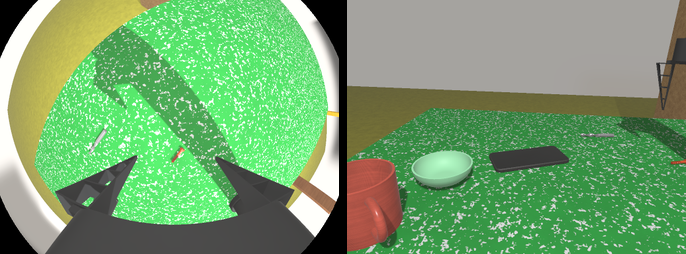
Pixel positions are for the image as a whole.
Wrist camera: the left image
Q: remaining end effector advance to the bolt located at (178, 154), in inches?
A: Around 3.7 in to go.
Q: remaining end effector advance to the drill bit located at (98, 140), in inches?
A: Around 3.5 in to go.
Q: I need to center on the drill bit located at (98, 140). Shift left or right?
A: Going by the photo, left.
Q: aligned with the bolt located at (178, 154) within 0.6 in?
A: no
